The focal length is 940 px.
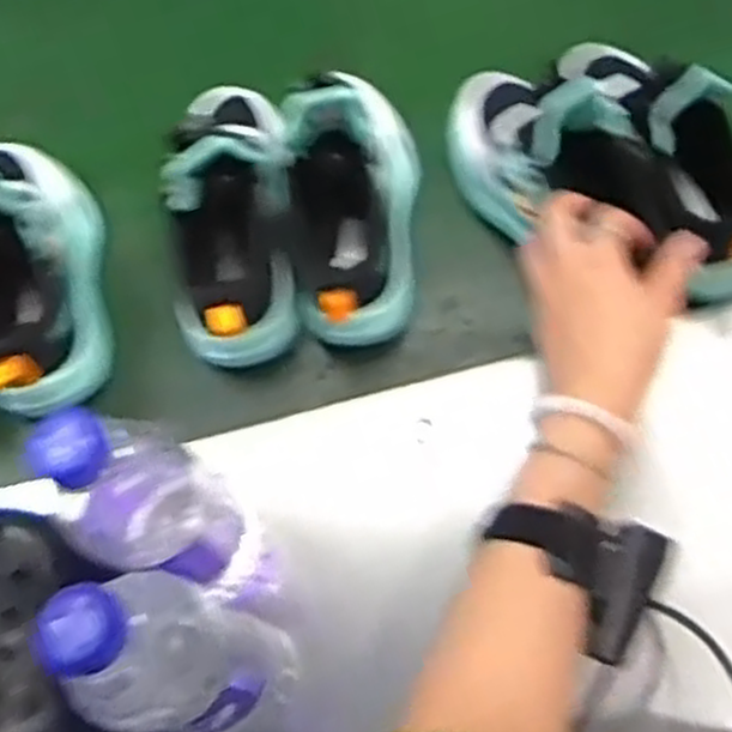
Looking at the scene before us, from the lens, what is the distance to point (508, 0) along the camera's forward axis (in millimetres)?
959

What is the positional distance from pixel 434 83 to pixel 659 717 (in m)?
0.702

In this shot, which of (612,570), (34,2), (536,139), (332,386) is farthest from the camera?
(34,2)

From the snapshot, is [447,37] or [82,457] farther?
[447,37]

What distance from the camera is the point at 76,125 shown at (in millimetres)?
1002

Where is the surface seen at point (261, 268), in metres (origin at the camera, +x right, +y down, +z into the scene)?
(-0.072, -0.069, 0.660)

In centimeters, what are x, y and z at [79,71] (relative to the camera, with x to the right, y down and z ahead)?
(-30.7, -31.6, 100.1)

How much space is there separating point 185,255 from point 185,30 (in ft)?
1.539

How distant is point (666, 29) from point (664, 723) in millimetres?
637

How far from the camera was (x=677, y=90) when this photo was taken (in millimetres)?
572

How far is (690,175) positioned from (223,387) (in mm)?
372

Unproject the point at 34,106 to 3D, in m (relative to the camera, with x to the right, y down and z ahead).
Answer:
(-0.346, -0.273, 0.985)

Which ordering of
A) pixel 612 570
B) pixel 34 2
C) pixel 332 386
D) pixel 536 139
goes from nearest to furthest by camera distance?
pixel 612 570 < pixel 536 139 < pixel 332 386 < pixel 34 2

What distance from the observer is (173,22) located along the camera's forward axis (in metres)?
1.017

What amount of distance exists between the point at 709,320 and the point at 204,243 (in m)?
0.369

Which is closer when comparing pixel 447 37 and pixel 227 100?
pixel 227 100

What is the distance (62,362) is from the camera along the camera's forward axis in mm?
646

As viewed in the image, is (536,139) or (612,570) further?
(536,139)

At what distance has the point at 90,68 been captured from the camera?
1.003 metres

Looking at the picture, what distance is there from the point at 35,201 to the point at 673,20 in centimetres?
61.1

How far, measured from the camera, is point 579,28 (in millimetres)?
934

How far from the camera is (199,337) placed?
2.140 ft

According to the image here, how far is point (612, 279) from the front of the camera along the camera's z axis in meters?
0.520
